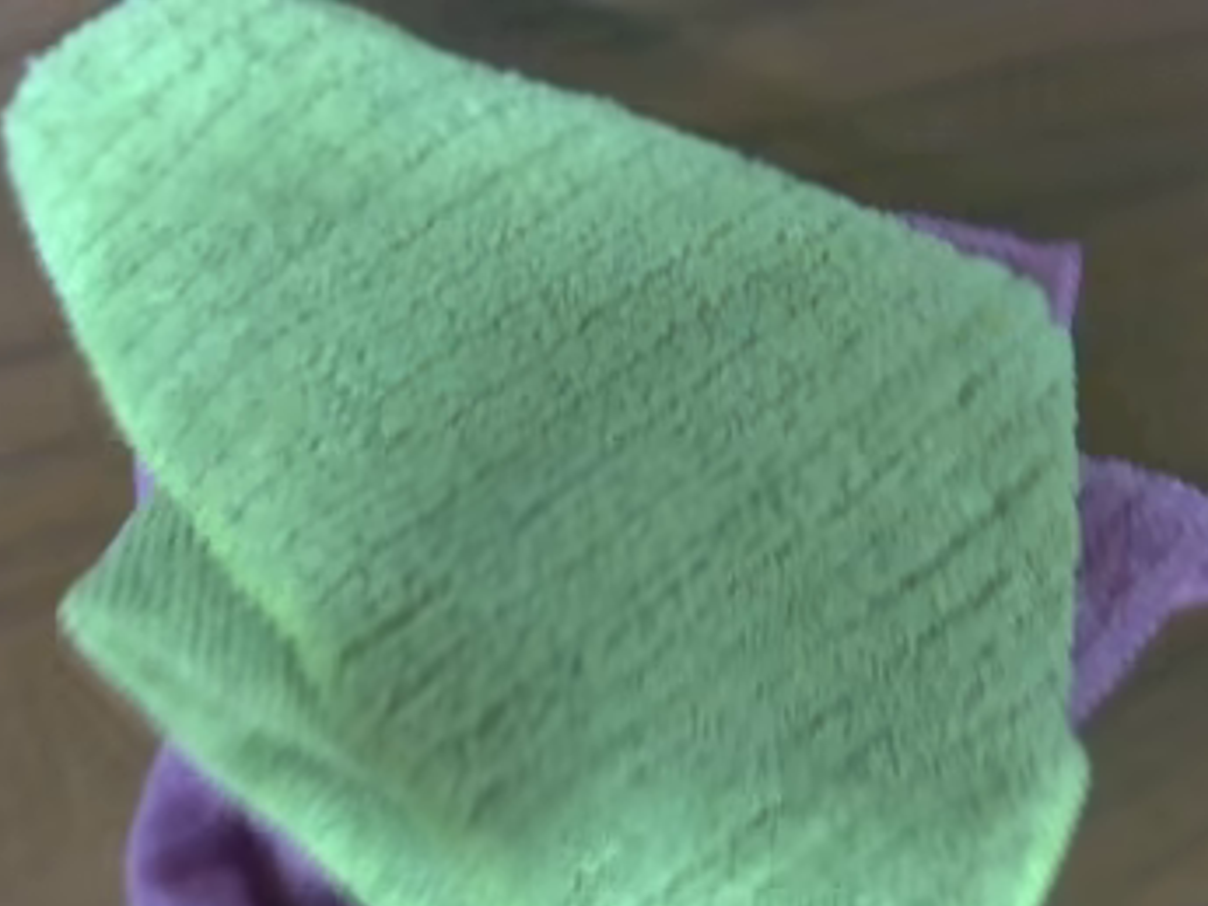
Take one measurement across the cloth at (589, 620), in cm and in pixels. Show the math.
Real size ≈ 12.9 cm
Edges: (72, 628), (1073, 613)
Apparent size = √((1073 − 72)² + (628 − 613)²) = 1001 px
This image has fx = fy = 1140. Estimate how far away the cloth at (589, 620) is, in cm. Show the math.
Depth = focal length × real size ÷ apparent size = 1140 × 12.9 ÷ 1001 = 14.7 cm
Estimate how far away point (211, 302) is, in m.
0.145
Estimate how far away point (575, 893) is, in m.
0.138
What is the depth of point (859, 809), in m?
0.141
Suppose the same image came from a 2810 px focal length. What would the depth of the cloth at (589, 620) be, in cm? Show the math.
Depth = focal length × real size ÷ apparent size = 2810 × 12.9 ÷ 1001 = 36.2 cm
